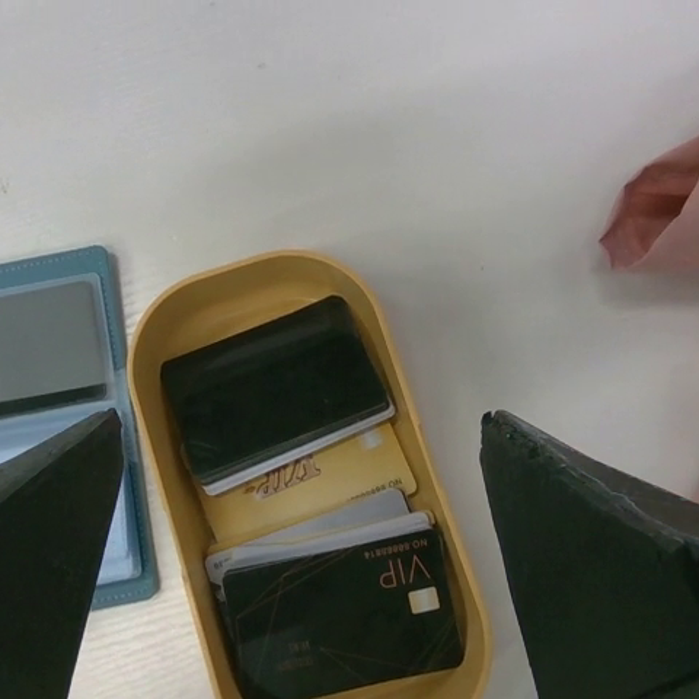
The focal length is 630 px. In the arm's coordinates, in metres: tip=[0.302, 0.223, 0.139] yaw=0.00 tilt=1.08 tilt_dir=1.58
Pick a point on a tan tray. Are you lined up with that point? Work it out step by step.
Tan tray: pixel (255, 290)
Spot straight below the gripper: (305, 443)
Gap right in the picture ≈ -0.022 m
Gap up in the picture ≈ 0.064 m
Picture right, in the arm's axes = (cos(yaw), sin(yaw)) = (cos(0.00), sin(0.00)) = (1.000, 0.000)
Picture up, in the arm's axes = (-sin(yaw), cos(yaw)) = (0.000, 1.000)
Move = gap right × picture right + gap up × picture up = -0.022 × (1.000, 0.000) + 0.064 × (0.000, 1.000) = (-0.022, 0.064) m
Target = tip + move = (0.302, 0.223) + (-0.022, 0.064) = (0.280, 0.287) m
Distance to move = √((-0.022)² + 0.064²) = 0.068 m
Lined up (within 0.02 m)? 0.068 ≥ 0.02, so no
